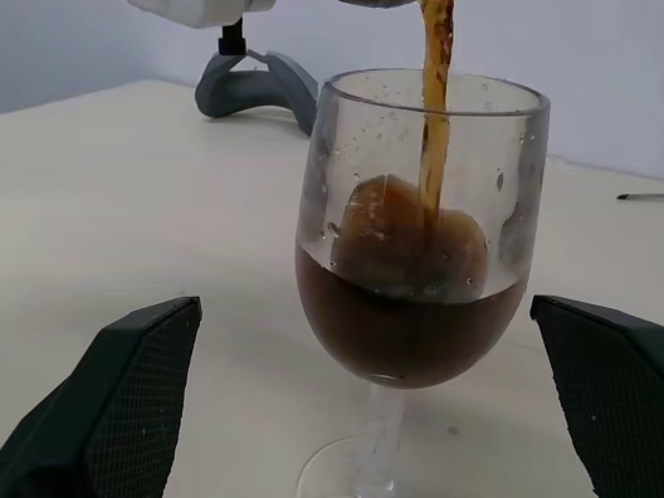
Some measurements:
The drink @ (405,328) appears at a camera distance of 139 mm.
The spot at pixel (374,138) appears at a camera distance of 131 mm.
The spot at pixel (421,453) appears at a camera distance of 237 mm.
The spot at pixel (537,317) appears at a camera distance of 104 mm.
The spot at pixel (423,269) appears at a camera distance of 135 mm.
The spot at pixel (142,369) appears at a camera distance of 70 mm.
